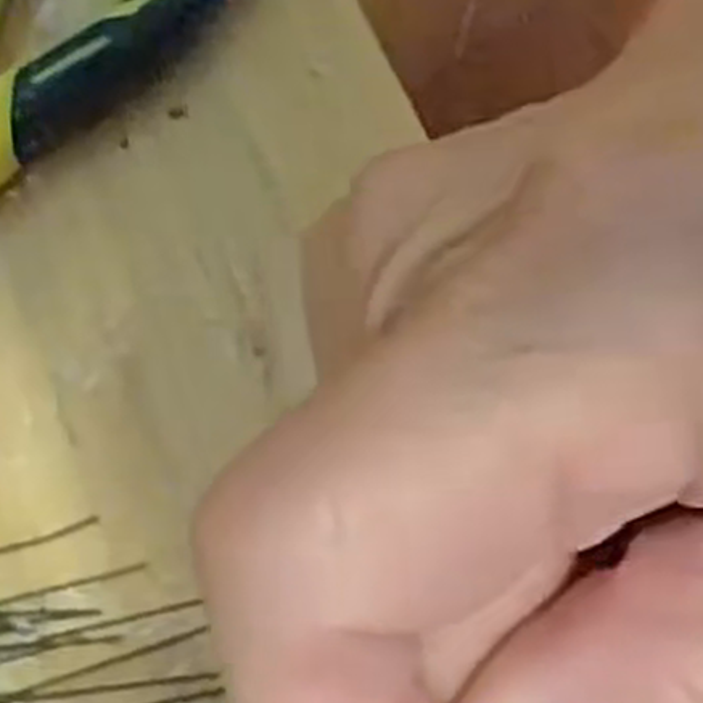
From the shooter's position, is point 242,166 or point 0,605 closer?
point 0,605

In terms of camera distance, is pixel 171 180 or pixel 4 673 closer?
pixel 4 673

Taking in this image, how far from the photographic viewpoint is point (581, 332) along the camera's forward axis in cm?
10.1

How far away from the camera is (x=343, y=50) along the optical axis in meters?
0.266

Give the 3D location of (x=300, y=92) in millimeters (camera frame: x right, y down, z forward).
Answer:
(-11, -56, 263)

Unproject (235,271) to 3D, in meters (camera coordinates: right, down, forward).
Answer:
(-0.023, -0.016, 0.247)

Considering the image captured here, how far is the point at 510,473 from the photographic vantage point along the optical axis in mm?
103

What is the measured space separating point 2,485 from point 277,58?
4.22 inches

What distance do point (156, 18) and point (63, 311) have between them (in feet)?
0.215

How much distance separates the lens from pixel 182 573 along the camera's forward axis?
224mm

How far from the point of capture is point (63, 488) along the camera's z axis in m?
0.228

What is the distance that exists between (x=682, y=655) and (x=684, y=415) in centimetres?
2.6

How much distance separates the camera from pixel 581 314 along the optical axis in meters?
0.101

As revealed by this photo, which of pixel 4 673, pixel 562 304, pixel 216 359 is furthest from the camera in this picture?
pixel 216 359

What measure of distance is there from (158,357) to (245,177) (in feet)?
0.147

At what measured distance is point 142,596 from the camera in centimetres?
22.2

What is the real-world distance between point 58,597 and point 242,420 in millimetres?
47

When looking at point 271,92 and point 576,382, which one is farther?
point 271,92

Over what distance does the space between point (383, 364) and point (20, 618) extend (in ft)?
0.453

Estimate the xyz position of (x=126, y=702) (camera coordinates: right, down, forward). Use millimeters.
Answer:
(-40, 62, 216)

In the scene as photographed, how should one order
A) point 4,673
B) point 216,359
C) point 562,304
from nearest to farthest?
1. point 562,304
2. point 4,673
3. point 216,359

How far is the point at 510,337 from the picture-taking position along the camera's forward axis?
0.335 feet

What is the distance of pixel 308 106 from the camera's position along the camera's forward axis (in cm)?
26.2
